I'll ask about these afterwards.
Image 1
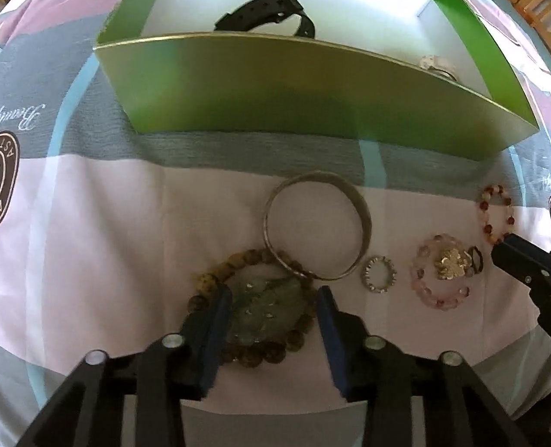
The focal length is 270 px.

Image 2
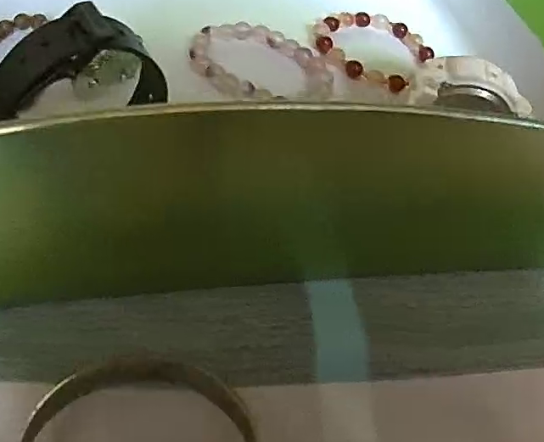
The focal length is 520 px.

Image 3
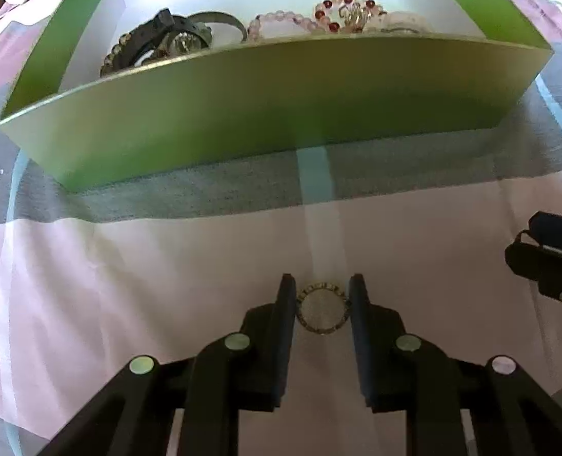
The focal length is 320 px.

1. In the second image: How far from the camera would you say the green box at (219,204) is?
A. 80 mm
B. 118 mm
B
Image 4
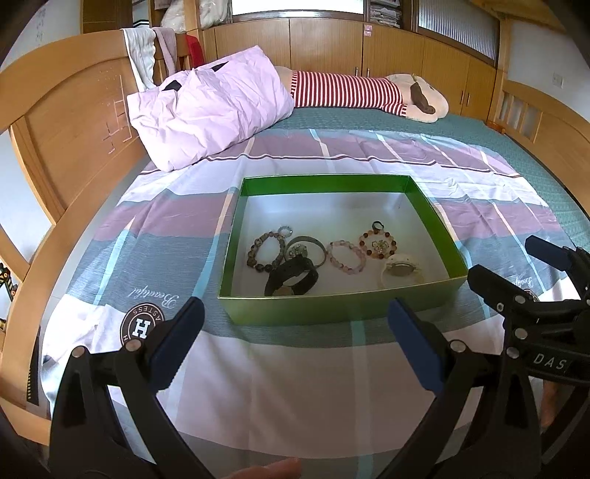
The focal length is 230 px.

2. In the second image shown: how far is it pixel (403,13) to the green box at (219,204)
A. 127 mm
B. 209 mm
B
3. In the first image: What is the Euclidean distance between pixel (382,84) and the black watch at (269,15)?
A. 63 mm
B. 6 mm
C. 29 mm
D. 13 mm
A
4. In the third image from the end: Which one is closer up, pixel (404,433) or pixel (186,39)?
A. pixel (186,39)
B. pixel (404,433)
B
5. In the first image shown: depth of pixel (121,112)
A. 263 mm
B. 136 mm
B
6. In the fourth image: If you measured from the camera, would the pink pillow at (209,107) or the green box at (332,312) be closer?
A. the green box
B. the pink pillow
A
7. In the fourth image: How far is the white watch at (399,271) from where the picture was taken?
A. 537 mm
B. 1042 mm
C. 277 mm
C
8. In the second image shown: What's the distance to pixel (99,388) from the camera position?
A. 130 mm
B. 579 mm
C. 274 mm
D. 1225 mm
A
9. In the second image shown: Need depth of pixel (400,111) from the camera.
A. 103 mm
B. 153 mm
A
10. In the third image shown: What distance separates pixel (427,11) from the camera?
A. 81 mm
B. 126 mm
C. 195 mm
C
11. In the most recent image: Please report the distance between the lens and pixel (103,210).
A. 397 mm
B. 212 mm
A
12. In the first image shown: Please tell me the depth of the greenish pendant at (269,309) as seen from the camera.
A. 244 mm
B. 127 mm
B
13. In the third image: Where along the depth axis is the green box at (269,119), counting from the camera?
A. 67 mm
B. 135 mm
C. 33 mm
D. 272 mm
B
